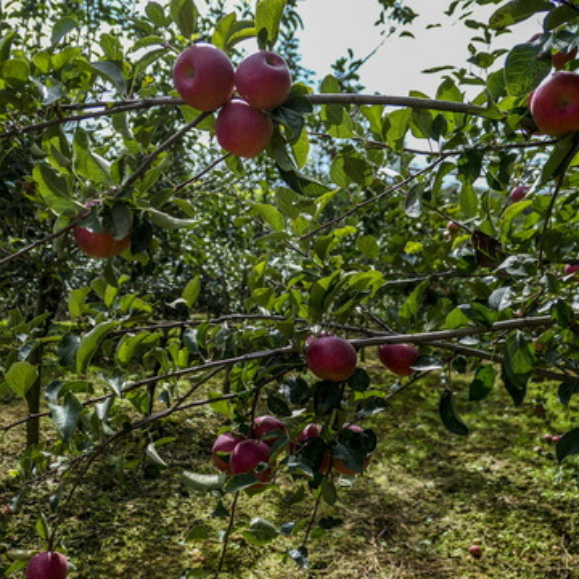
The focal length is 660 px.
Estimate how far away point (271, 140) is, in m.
0.678
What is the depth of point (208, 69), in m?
0.640
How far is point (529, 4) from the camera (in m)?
0.627
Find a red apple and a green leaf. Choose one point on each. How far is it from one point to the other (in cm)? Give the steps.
Red apple: pixel (203, 76), depth: about 63.9 cm
Green leaf: pixel (518, 364), depth: about 74.9 cm
Gap across the image: about 45.6 cm
Depth gap = 74.9 - 63.9 = 11.0 cm
Total distance = sqrt(gap across the image^2 + depth gap^2) = sqrt(45.6^2 + 11.0^2) = 46.9 cm
